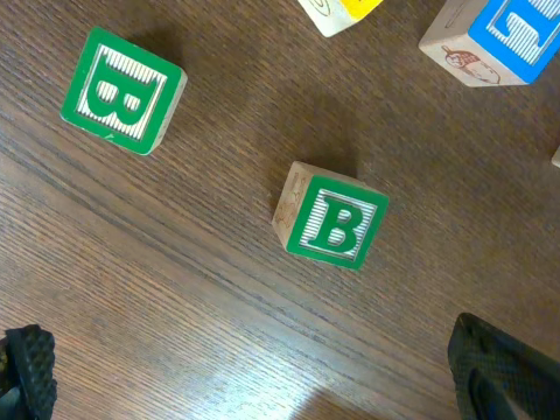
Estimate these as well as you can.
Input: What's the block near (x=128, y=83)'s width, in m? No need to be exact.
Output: 0.03 metres
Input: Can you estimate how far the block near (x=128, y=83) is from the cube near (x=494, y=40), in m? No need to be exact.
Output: 0.12 metres
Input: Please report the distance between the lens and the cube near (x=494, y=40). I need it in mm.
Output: 121 millimetres
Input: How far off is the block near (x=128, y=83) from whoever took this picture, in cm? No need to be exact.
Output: 12 centimetres
